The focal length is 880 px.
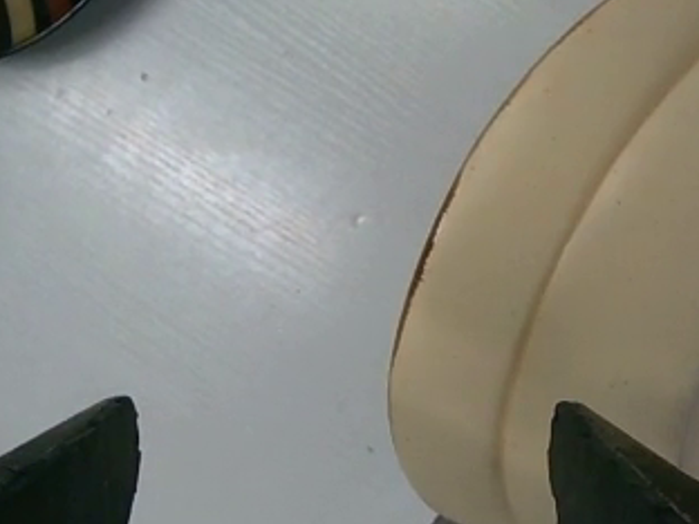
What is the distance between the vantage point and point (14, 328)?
1.347 feet

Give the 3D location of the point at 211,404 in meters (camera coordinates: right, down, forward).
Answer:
(-0.061, 0.064, 0.393)

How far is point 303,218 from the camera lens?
0.366 metres

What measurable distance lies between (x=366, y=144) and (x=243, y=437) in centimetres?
14.2

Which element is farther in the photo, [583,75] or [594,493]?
[583,75]

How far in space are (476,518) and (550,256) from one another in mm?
92

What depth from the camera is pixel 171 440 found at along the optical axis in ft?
1.317

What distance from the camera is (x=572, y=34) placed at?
0.198 m

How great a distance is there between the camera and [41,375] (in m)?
0.412

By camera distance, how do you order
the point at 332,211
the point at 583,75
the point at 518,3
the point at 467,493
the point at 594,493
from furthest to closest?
the point at 332,211 → the point at 518,3 → the point at 467,493 → the point at 583,75 → the point at 594,493

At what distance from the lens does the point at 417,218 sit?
354 millimetres

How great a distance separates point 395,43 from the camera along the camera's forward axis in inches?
13.54

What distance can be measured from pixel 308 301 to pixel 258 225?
0.038 meters

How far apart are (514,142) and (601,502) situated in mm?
108

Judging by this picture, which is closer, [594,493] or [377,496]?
[594,493]

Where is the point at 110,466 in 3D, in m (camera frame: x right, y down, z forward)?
(-0.036, 0.031, 0.133)

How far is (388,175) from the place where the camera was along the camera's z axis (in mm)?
354

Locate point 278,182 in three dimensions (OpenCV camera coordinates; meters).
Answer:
(-0.029, -0.032, 0.366)

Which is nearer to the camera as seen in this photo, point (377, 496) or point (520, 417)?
point (520, 417)

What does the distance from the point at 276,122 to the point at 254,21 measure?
4.0cm

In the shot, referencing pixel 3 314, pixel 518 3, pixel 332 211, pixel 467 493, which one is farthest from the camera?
pixel 3 314

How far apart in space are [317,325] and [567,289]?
0.599 feet

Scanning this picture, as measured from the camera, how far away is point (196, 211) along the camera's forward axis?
377mm
